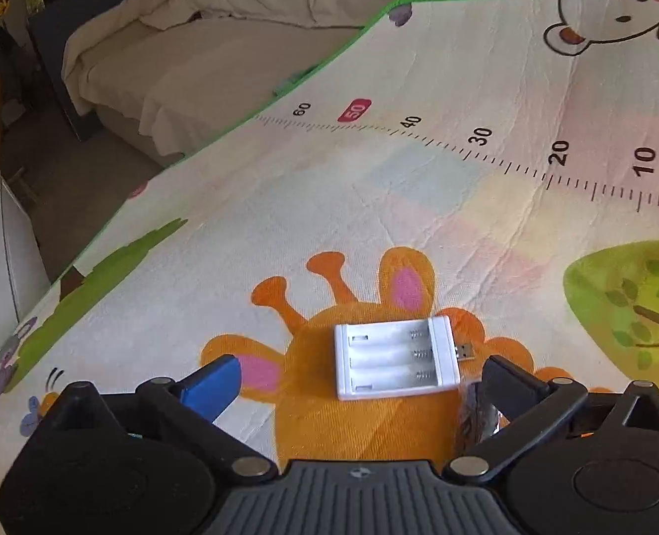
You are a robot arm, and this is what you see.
Question: So how far away from us is the point at (x=178, y=376) in this picture?
Answer: 9.6 in.

Question: What is the depth value of the point at (x=333, y=393)?
Answer: 9.0 in.

Question: what's the real distance the point at (x=144, y=207) to the point at (x=471, y=411)
Answer: 21.3 in.

Question: Could you tell me how far apart the point at (x=333, y=393) and the point at (x=178, y=376) really are?
Answer: 4.4 in.

Question: Which one is deeper in the image, the point at (x=256, y=368) or the point at (x=508, y=184)?
Answer: The point at (x=508, y=184).

Question: Distance from camera to the point at (x=465, y=247) minus distance to the point at (x=471, y=411): what is it?
Answer: 3.5 in.

Question: Camera-to-point at (x=144, y=207) range?
Answer: 21.1 in.

